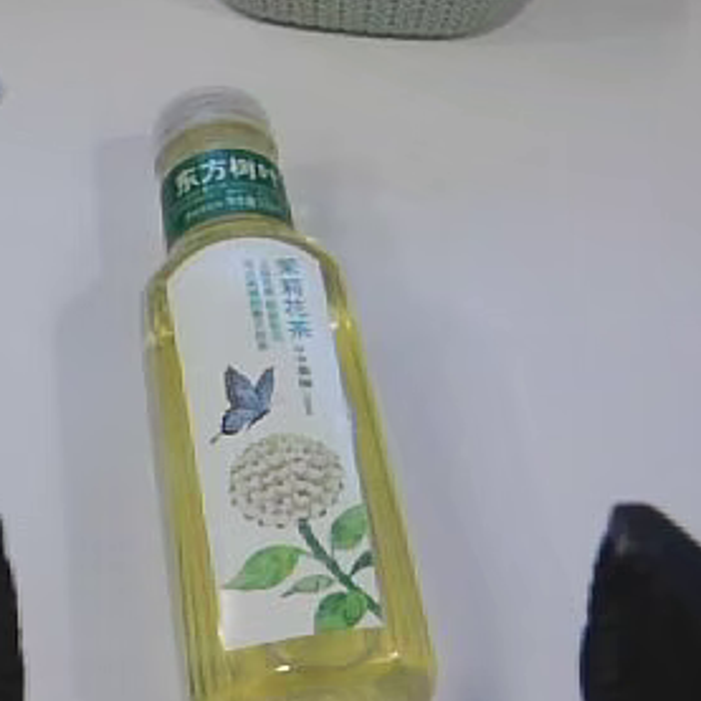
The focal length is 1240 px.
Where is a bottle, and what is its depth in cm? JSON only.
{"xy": [310, 659], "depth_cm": 27.5}
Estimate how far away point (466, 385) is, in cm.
39.2
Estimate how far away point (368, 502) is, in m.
0.300
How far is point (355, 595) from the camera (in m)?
0.283
